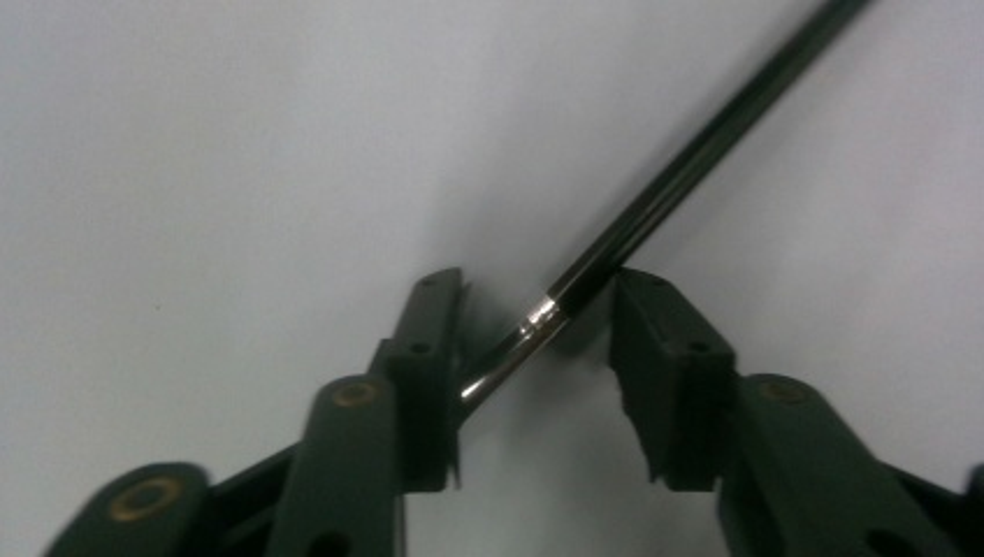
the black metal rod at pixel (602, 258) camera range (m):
0.103
